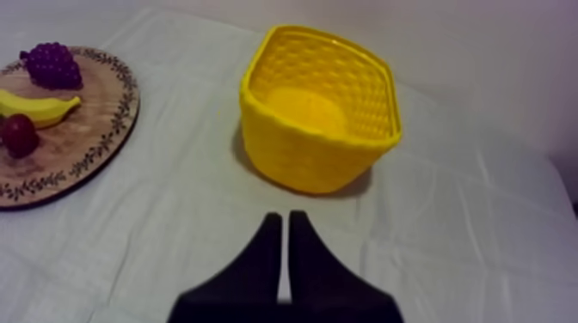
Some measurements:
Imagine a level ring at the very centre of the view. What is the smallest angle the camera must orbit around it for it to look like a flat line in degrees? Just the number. 48
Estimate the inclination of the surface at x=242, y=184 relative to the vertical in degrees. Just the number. 90
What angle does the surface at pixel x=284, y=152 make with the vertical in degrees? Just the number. 9
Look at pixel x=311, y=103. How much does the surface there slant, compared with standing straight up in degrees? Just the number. 84
